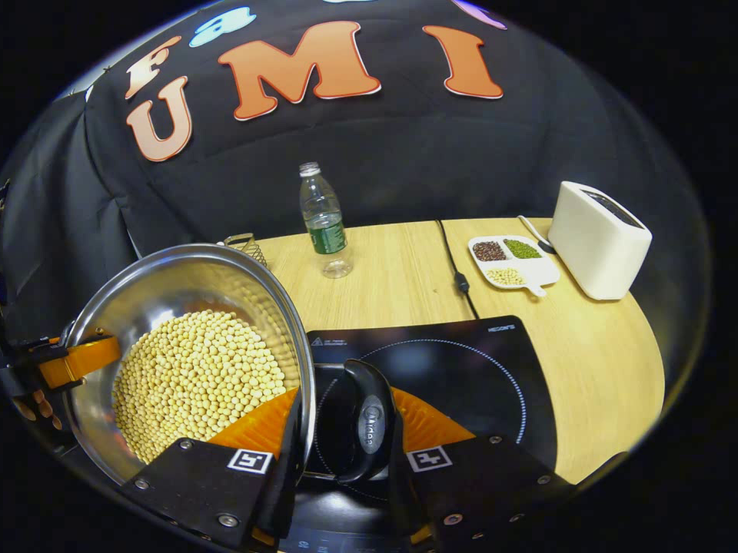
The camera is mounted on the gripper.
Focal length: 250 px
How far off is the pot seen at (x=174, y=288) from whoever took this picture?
Looking through the camera, the pot seen at (x=174, y=288) is about 187 millimeters away.

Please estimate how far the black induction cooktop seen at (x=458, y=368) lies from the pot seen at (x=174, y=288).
Between the black induction cooktop seen at (x=458, y=368) and the pot seen at (x=174, y=288), the distance is 300 millimeters.

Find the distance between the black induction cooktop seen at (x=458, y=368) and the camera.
The black induction cooktop seen at (x=458, y=368) has a depth from the camera of 225 millimeters.

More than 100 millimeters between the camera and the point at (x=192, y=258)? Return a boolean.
True

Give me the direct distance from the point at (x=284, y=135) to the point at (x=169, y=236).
As the crow flies, the point at (x=284, y=135) to the point at (x=169, y=236) is 583 millimeters.

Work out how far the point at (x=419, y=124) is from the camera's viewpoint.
The depth of the point at (x=419, y=124) is 454 millimeters.

